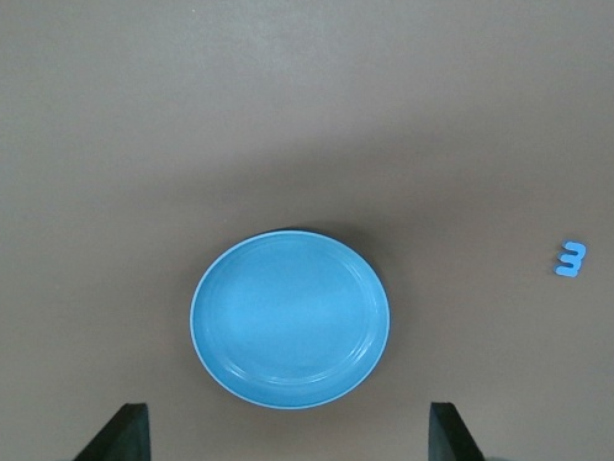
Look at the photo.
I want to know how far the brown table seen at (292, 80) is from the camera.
43.4 cm
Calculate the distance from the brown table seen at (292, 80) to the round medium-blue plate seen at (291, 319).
23.5 cm
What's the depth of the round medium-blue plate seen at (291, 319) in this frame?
49.3 cm
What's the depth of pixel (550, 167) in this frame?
46.2 cm
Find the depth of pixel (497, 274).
49.2 cm
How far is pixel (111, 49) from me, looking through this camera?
42.3 cm
